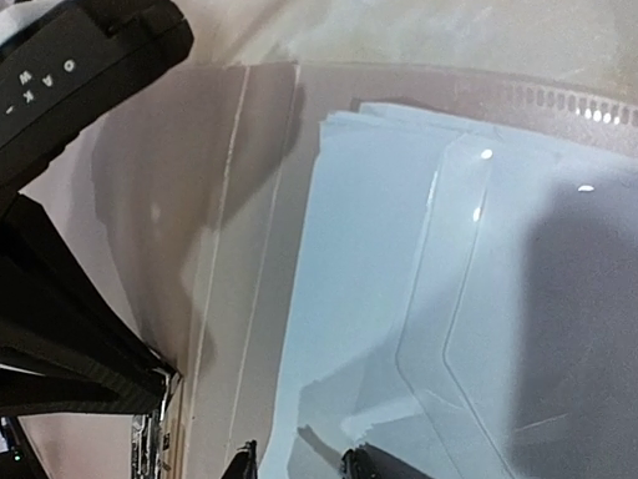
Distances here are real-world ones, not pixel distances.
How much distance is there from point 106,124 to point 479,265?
17.6 centimetres

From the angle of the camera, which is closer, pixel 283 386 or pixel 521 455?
pixel 521 455

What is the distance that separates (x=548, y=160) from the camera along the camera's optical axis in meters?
0.070

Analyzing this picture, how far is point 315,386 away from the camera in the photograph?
0.340ft

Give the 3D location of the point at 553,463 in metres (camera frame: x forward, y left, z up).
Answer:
(0.067, -0.047, -0.043)

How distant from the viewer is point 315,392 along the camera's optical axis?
104mm

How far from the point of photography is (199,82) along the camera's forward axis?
0.133m

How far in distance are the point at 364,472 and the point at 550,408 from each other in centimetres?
4.0

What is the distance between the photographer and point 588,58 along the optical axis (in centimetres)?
6.4

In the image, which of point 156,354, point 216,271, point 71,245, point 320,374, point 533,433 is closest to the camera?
point 533,433

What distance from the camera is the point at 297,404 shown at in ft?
0.353

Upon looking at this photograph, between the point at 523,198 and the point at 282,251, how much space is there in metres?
0.062

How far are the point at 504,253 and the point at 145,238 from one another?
128mm

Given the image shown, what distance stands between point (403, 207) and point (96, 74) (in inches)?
2.63

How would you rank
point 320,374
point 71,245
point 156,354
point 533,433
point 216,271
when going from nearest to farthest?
point 533,433 < point 320,374 < point 216,271 < point 156,354 < point 71,245

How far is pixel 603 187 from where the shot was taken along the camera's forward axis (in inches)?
2.52

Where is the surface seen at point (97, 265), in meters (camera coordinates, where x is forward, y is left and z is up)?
(0.184, 0.106, -0.012)

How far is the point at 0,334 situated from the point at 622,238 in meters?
0.139

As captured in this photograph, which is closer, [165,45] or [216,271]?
[165,45]

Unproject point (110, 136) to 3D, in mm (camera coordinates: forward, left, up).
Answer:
(176, 96, 48)

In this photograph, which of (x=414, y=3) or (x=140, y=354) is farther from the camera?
(x=140, y=354)

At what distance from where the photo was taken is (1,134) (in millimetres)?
66

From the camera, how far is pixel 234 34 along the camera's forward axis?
122 mm
